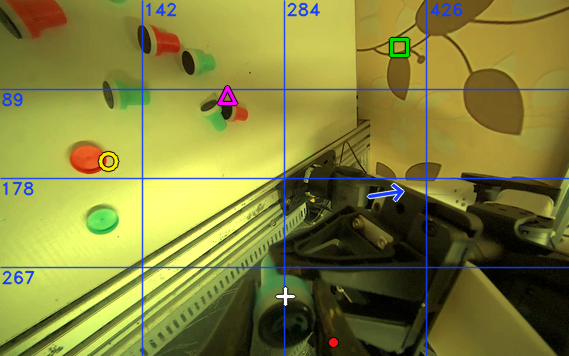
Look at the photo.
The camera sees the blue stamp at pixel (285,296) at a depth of 76 millimetres.
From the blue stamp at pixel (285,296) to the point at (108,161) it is 235 millimetres.
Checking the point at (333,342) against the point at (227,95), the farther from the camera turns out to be the point at (227,95).
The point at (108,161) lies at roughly 209 millimetres from the camera.
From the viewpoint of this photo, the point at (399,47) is 501 millimetres away.
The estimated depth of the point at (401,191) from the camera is 140 millimetres.
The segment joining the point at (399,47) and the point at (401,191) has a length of 523 millimetres.
